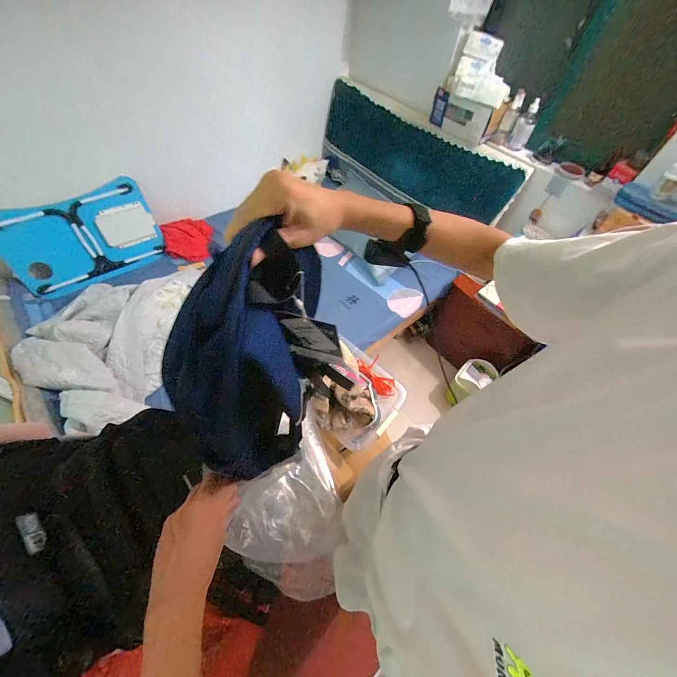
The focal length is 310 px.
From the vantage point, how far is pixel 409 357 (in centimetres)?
194.3

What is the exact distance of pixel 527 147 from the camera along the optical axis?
4.449ft

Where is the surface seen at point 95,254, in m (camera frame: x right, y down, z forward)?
(-1.133, -0.391, 1.433)

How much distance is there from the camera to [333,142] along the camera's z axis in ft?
6.134

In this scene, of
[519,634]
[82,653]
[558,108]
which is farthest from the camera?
[558,108]

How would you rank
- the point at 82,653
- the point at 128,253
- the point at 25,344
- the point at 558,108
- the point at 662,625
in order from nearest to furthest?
1. the point at 662,625
2. the point at 82,653
3. the point at 25,344
4. the point at 558,108
5. the point at 128,253

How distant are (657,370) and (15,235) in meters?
1.923

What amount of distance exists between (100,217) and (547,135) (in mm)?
1988

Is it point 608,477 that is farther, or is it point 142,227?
point 142,227

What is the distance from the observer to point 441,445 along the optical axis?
36.8 cm

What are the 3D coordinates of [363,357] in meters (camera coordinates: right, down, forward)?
(0.075, 0.058, 0.928)

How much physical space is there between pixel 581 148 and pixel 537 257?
1504mm

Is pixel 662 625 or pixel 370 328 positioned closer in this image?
pixel 662 625

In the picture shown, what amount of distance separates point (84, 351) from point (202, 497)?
103.6cm

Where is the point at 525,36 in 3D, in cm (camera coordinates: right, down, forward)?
(73.2, -118.4, 120.4)

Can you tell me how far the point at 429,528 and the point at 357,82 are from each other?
2.090 m

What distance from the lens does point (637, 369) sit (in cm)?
20.9

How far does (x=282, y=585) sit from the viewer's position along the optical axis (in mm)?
596

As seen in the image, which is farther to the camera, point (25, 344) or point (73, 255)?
point (73, 255)

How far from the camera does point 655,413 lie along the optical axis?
0.181 metres

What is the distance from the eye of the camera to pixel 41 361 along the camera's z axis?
102.3 centimetres

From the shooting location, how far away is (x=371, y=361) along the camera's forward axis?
36.26 inches

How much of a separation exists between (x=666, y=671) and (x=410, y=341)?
183.1cm
